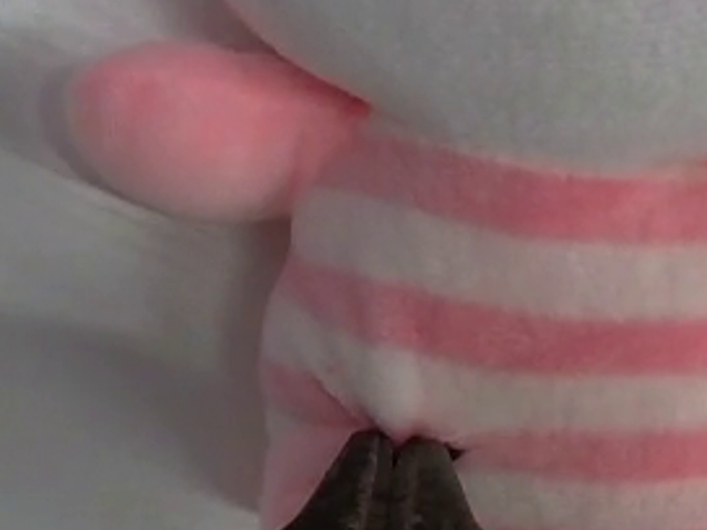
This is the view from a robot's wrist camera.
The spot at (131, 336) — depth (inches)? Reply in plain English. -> Approximately 6.8 inches.
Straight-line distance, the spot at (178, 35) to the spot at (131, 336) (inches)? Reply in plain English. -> It's about 2.0 inches.
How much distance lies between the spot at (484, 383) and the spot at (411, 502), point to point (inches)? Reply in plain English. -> Looks like 1.3 inches.
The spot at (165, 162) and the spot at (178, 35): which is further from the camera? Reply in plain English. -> The spot at (178, 35) is more distant.
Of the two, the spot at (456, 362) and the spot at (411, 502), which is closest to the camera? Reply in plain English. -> The spot at (411, 502), I think.
